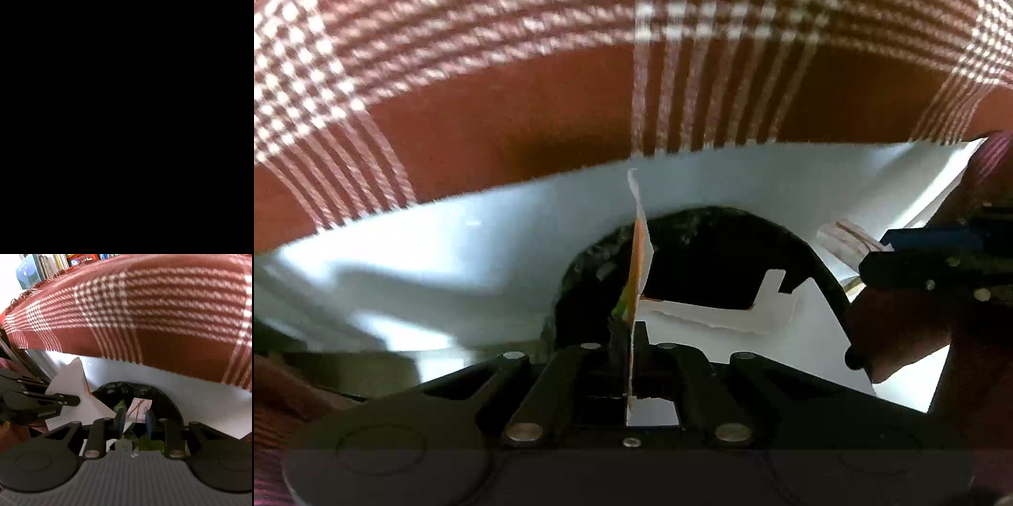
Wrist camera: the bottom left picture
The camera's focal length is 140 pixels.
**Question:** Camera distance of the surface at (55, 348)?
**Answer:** 33.3 cm

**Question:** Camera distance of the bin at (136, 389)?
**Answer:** 34.3 cm

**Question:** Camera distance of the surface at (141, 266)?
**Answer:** 11.7 cm

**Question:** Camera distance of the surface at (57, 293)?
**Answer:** 18.9 cm

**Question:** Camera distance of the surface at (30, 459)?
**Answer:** 4.6 cm

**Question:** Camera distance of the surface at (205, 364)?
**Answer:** 15.4 cm

